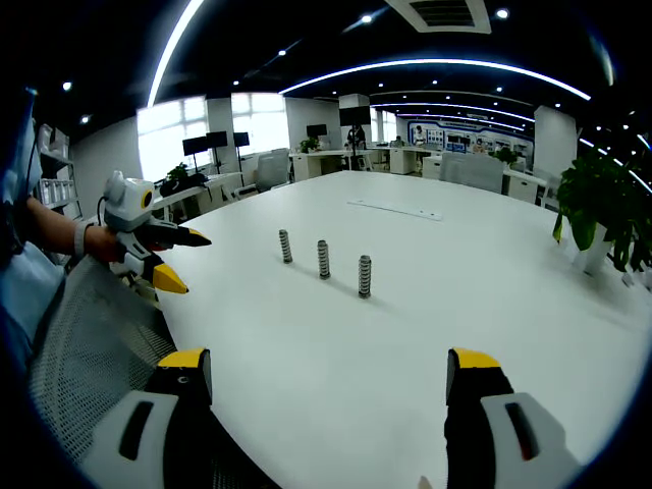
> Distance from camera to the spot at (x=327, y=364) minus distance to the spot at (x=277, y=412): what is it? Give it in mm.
about 47 millimetres
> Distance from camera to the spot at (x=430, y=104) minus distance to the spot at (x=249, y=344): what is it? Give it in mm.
about 4941 millimetres
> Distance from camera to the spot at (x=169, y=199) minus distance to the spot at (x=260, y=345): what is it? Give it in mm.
about 1360 millimetres
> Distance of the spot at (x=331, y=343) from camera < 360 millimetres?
yes
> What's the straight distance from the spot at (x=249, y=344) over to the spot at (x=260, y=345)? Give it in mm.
about 14 millimetres
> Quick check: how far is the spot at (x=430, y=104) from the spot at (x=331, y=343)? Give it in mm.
about 7622 millimetres
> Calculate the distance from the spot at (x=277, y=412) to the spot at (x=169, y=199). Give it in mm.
about 2152 millimetres
